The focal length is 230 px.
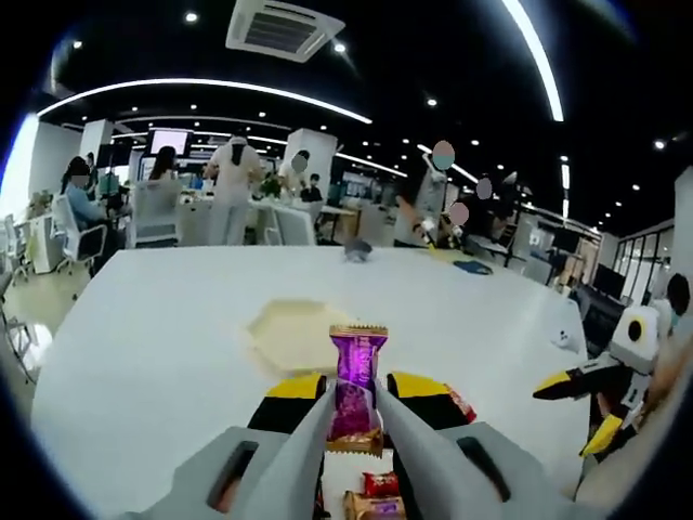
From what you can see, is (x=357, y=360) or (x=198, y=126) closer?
(x=357, y=360)

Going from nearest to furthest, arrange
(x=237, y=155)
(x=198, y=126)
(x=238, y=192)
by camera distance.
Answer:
1. (x=237, y=155)
2. (x=238, y=192)
3. (x=198, y=126)

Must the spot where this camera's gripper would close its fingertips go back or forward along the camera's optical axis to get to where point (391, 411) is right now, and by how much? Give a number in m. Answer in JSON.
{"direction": "back", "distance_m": 0.055}

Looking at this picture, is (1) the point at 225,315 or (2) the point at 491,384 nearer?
(2) the point at 491,384

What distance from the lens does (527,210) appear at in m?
4.188

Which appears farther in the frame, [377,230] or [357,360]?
[377,230]

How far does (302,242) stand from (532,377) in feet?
3.637

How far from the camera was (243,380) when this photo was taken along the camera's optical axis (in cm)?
27.3

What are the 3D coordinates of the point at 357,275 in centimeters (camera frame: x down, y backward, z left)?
(2.8, -77.9, -2.0)

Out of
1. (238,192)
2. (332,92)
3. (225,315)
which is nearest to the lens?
(225,315)

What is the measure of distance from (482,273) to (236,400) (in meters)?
1.308

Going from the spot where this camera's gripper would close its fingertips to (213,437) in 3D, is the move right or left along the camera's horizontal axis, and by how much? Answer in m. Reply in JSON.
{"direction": "left", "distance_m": 0.155}

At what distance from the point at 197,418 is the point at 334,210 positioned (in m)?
3.208

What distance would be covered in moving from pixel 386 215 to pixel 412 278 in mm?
4424

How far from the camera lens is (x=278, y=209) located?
4.018ft

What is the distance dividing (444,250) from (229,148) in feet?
6.603

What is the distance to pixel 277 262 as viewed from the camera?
2.485 feet

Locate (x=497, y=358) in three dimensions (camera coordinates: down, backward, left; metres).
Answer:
(0.208, -0.421, -0.335)

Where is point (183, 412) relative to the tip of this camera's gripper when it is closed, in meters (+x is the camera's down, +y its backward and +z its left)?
(0.129, -0.060, 0.207)

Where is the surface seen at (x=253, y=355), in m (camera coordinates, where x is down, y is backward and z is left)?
(0.142, -0.327, 0.158)

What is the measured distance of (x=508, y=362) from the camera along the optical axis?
404 millimetres

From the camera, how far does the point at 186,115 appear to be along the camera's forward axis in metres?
3.326

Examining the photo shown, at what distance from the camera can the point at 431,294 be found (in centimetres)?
73.8

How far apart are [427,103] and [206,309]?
4.165 m

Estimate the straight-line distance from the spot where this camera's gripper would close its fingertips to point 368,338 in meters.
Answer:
0.020

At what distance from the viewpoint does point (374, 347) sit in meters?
0.135

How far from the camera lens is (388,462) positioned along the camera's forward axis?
0.193 metres
